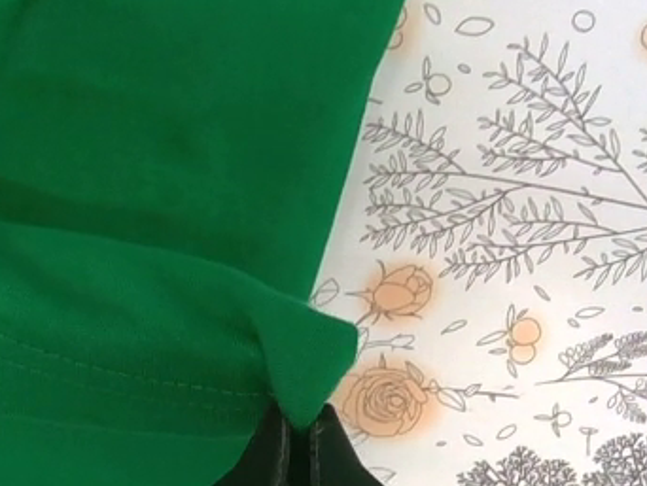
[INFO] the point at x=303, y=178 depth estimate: 219 millimeters
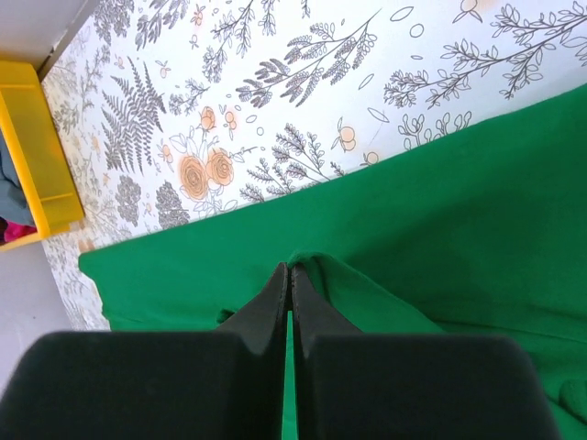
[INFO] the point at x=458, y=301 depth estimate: 182 millimeters
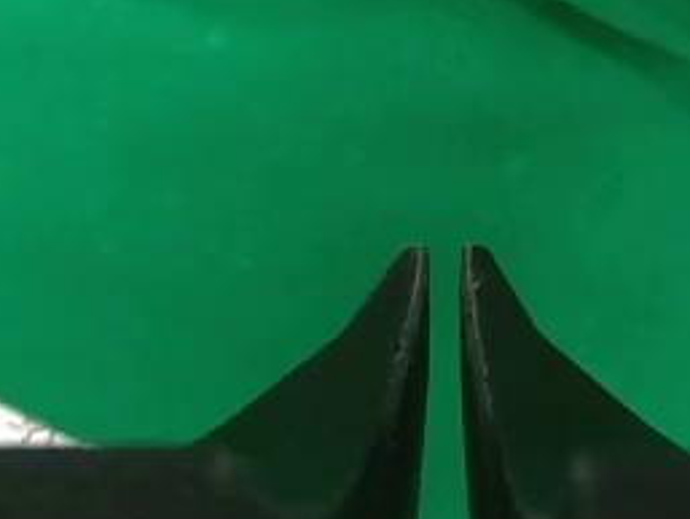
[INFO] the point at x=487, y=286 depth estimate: 128 millimeters
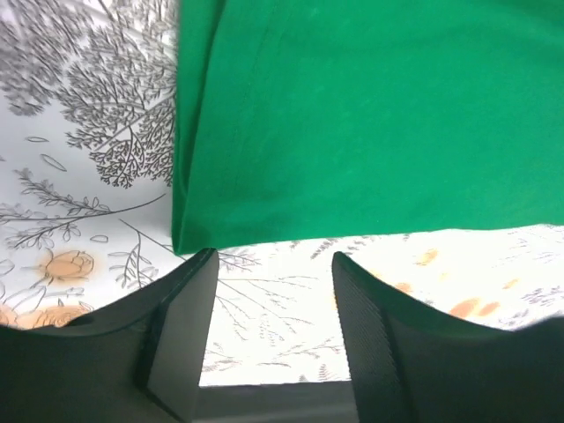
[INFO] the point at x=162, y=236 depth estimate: 159 millimeters
